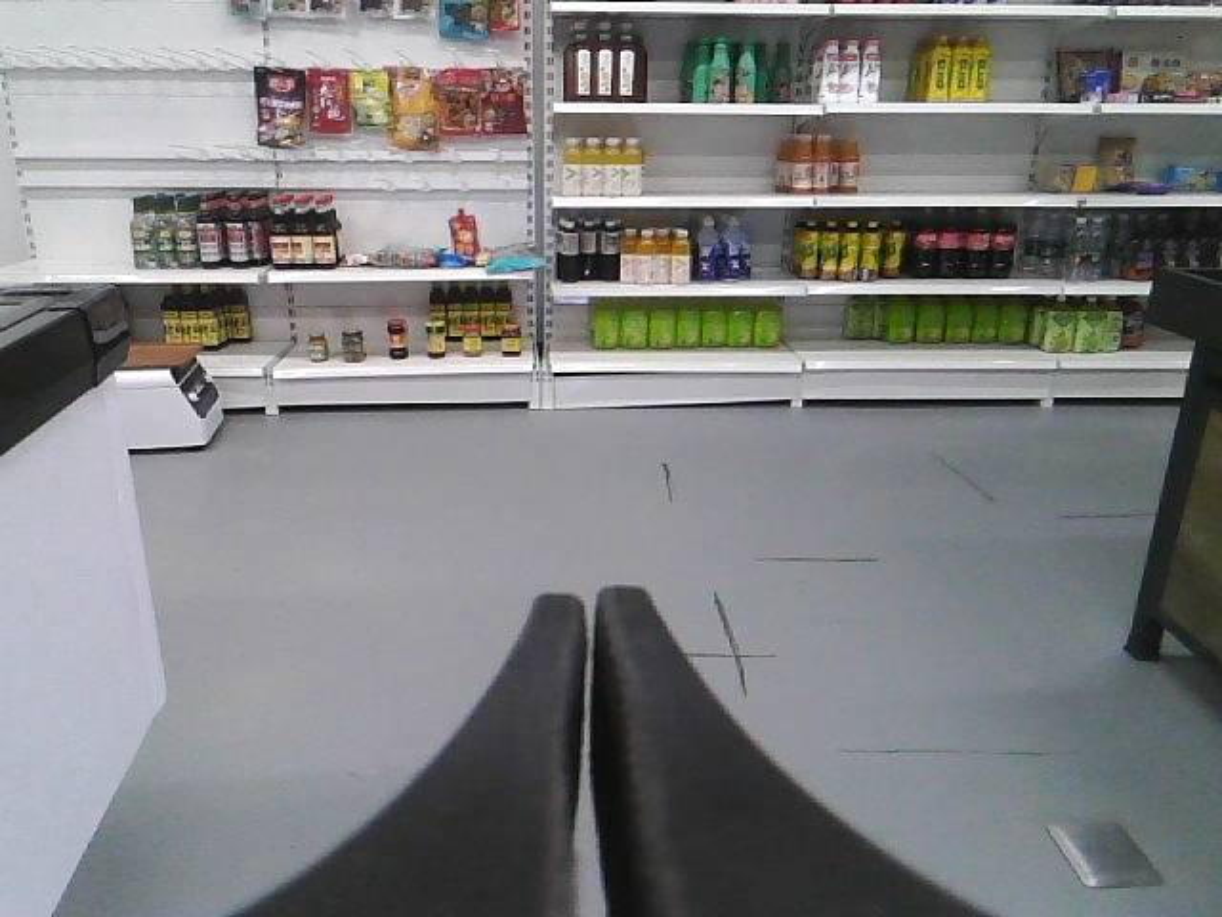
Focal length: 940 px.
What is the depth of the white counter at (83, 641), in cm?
90.1
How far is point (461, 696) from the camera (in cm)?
167.3
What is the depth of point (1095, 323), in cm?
332.2
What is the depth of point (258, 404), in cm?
315.9
